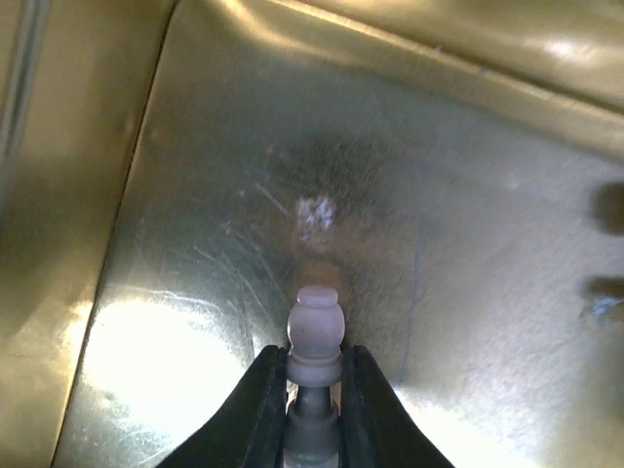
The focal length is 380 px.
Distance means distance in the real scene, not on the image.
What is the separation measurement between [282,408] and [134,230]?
5.9cm

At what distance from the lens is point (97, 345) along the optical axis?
103 millimetres

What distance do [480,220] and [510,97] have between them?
3.0 centimetres

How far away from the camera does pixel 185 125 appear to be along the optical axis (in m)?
0.096

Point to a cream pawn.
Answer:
[314,333]

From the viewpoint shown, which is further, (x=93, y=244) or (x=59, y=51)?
(x=93, y=244)

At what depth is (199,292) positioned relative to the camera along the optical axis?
101 millimetres

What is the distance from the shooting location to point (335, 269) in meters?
0.099

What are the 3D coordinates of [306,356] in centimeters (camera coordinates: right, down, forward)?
(-0.1, 2.8, 8.7)

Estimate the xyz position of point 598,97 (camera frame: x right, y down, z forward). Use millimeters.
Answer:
(66, -31, 87)

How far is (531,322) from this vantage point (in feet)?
0.323

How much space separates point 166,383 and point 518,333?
0.095 m

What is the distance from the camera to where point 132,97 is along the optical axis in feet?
0.288

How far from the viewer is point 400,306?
99 millimetres

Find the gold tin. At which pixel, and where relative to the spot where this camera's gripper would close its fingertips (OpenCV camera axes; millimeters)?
(146, 244), offset (-45, -29, 4)

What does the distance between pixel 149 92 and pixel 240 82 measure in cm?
2.3

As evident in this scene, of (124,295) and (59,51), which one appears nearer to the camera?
(59,51)

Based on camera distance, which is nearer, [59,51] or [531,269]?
[59,51]

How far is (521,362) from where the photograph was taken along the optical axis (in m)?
0.100
